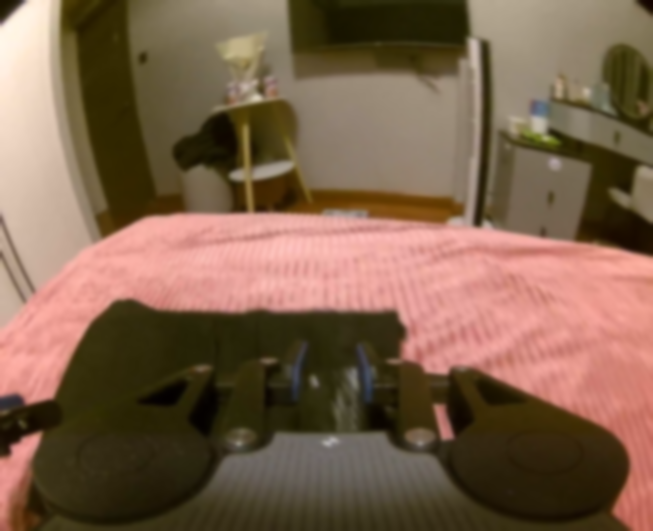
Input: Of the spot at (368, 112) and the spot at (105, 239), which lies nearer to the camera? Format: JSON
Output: {"result": "spot at (105, 239)"}
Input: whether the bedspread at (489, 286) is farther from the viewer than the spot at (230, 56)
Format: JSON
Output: {"result": false}
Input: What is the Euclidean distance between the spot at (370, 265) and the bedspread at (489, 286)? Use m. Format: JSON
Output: {"result_m": 0.159}
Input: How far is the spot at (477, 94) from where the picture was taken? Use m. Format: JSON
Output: {"result_m": 1.130}
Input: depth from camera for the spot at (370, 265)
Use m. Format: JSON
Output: {"result_m": 0.400}
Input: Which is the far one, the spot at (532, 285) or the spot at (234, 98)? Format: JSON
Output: {"result": "spot at (234, 98)"}
